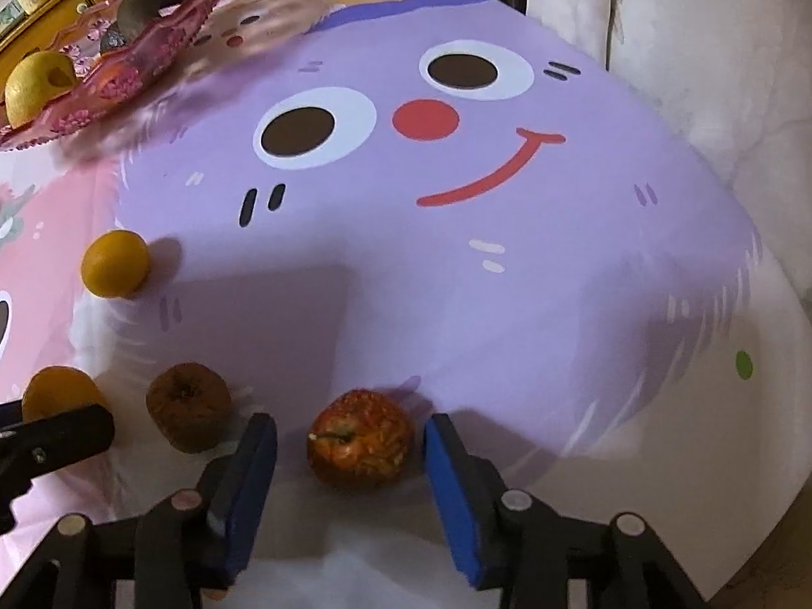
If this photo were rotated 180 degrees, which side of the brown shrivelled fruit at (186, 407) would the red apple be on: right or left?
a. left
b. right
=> a
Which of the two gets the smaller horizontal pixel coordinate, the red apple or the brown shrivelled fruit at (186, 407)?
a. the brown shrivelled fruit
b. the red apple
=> a
